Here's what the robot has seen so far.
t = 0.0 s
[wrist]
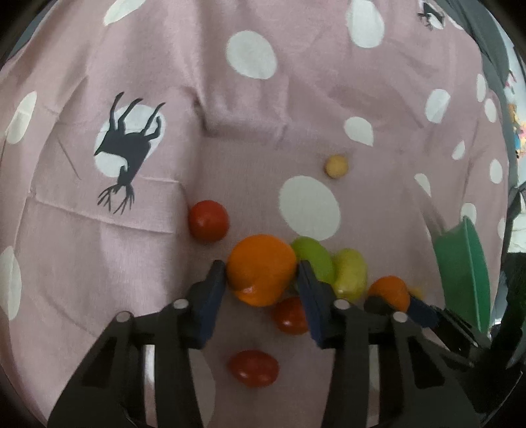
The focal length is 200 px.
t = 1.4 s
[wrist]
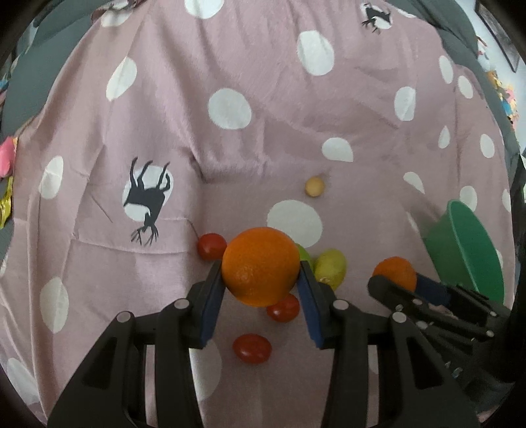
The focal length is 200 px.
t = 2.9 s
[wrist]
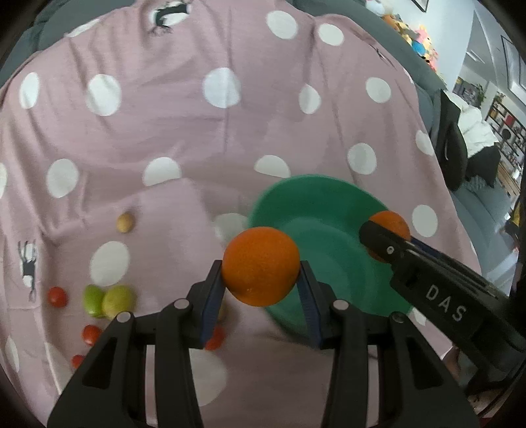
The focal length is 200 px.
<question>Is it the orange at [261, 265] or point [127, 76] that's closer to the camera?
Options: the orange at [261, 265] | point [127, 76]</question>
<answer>the orange at [261, 265]</answer>
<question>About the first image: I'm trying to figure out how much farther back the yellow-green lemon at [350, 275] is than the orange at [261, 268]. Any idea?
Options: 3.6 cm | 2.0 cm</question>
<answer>3.6 cm</answer>
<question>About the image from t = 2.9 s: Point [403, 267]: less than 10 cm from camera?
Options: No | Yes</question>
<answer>Yes</answer>
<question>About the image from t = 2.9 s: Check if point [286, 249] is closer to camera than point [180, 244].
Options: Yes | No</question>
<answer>Yes</answer>
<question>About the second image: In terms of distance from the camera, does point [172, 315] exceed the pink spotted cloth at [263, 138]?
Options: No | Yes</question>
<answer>No</answer>
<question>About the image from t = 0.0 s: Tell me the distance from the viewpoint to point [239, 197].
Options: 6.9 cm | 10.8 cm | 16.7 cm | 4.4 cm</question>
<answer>16.7 cm</answer>
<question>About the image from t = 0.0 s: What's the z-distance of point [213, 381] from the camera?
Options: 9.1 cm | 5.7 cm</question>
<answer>9.1 cm</answer>
